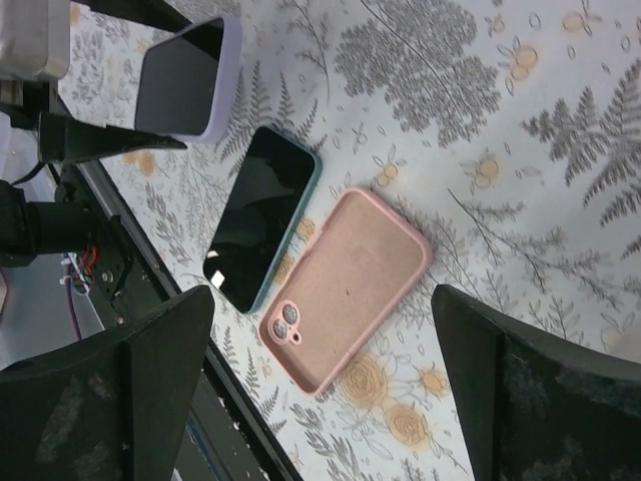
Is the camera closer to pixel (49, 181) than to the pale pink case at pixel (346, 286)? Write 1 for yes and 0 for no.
0

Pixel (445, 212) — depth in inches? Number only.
9.3

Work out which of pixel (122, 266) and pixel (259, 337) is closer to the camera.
pixel (259, 337)

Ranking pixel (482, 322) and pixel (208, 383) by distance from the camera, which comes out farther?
pixel (208, 383)

